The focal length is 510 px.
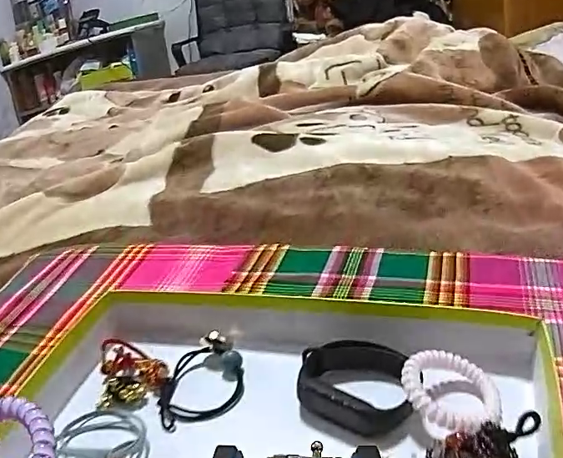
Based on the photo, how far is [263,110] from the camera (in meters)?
1.020

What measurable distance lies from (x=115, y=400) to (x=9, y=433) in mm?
68

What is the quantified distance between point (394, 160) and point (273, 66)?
0.683 m

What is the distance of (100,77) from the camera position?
7.243 feet

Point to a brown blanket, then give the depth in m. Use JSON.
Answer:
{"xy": [379, 167], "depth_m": 0.689}

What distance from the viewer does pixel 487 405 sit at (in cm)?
23.4

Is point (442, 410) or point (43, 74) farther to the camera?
point (43, 74)

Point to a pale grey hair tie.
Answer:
(100, 438)

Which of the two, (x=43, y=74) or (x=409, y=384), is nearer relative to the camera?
(x=409, y=384)

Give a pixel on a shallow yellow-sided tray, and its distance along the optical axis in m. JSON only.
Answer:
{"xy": [550, 409], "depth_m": 0.205}

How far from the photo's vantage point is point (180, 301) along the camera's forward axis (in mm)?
325

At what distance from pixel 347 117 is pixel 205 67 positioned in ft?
4.587

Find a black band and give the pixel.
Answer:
(352, 399)

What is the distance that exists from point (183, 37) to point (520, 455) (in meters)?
2.668

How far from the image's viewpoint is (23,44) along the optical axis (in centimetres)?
228.1

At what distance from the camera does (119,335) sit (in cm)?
33.9

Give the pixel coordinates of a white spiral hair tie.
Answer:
(450, 392)

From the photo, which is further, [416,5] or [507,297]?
[416,5]

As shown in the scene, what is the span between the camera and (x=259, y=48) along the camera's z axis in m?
2.322

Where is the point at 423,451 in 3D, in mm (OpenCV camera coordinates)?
(68, 104, 222)

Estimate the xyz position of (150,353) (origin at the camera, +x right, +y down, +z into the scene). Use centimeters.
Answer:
(-8.6, 7.9, 32.1)

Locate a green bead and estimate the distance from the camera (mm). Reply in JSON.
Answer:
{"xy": [230, 362], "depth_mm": 289}

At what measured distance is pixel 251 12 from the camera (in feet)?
7.785
